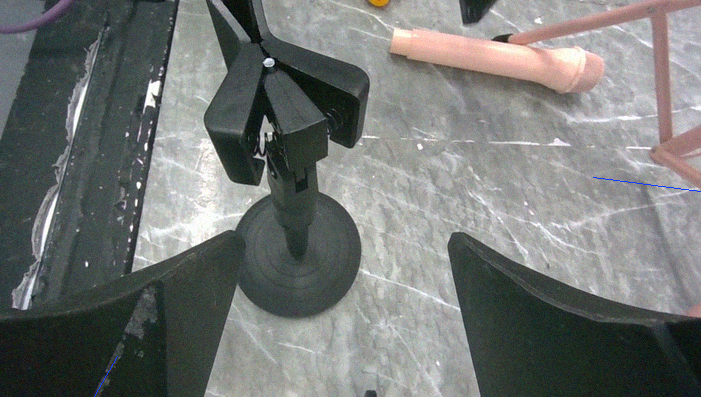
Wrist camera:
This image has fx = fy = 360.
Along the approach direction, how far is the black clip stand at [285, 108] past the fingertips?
0.6 centimetres
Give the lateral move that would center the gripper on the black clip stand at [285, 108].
Left by 1.5 centimetres
